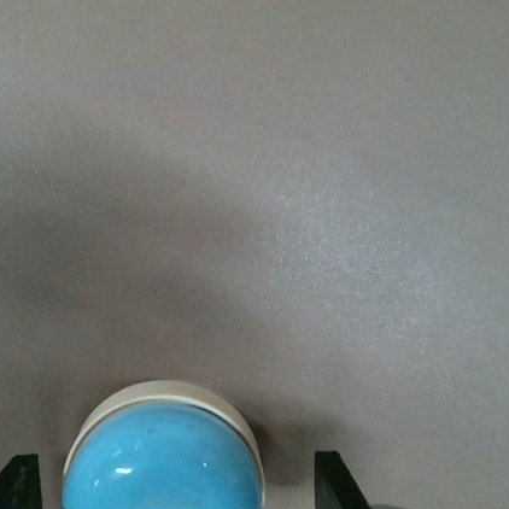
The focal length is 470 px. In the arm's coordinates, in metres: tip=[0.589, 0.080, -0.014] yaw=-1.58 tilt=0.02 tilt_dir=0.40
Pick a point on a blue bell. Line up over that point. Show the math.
Blue bell: pixel (163, 484)
Going straight down, the gripper lands at: (176, 461)
Gap right in the picture: about 0.000 m
Gap up in the picture: about 0.015 m, after correcting for the viewing angle (in raw pixels, the point is below the landing spot)
Picture right, in the arm's axes = (cos(yaw), sin(yaw)) = (cos(-1.58), sin(-1.58)) = (-0.009, -1.000)
Picture up, in the arm's axes = (-sin(yaw), cos(yaw)) = (1.000, -0.009)
Move = gap right * picture right + gap up * picture up = 0.000 * (-0.009, -1.000) + 0.015 * (1.000, -0.009) = (0.015, 0.000) m
Target = tip + move = (0.589, 0.080) + (0.015, 0.000) = (0.604, 0.080) m
Length of the move = sqrt(0.015^2 + 0.000^2) = 0.015 m
Lined up before the move (within 0.02 m)? 0.015 < 0.02, so yes
